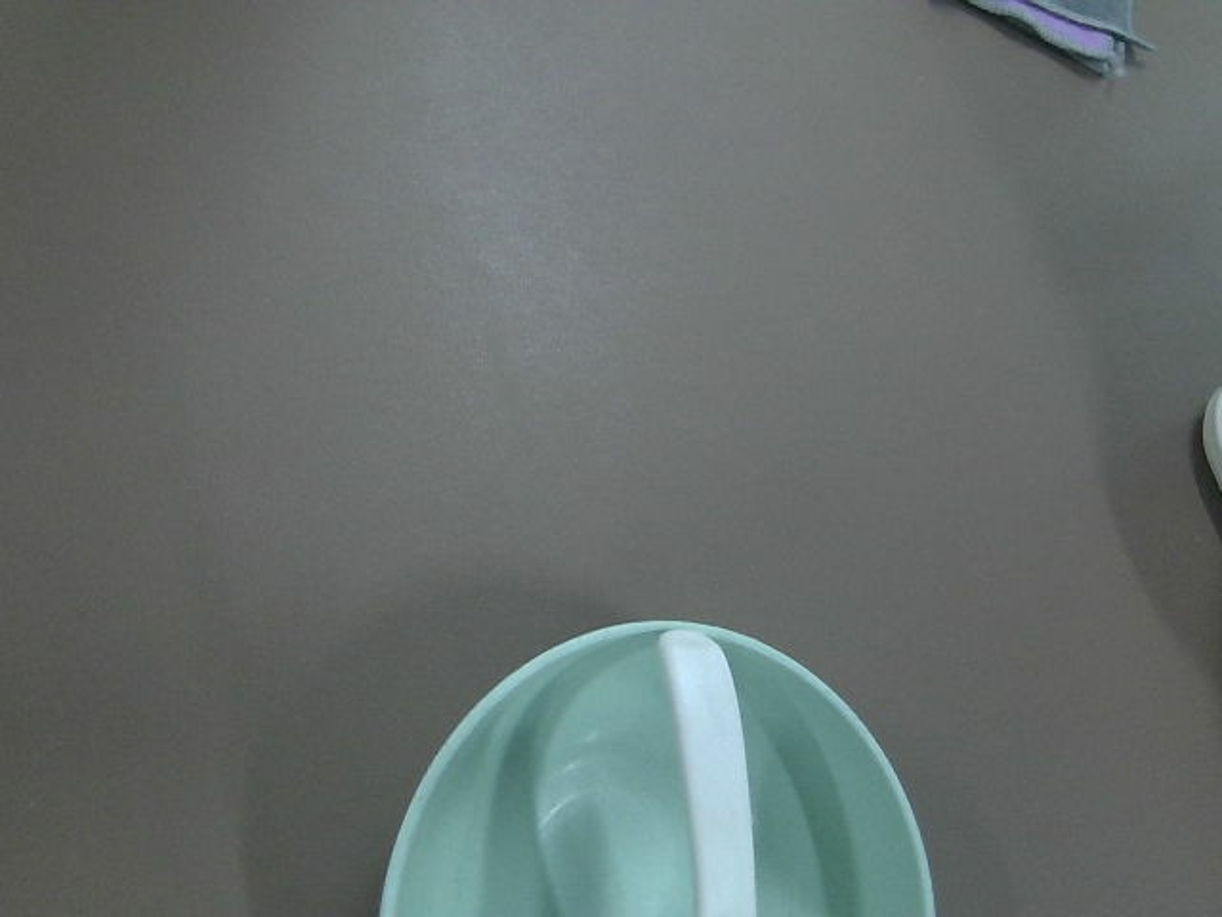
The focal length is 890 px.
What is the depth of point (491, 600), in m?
0.268
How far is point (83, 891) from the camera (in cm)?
21.5
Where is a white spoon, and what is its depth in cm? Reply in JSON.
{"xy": [705, 784], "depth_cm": 19.7}
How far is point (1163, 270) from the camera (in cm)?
41.2
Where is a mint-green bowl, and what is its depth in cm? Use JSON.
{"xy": [459, 803], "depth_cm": 21.7}
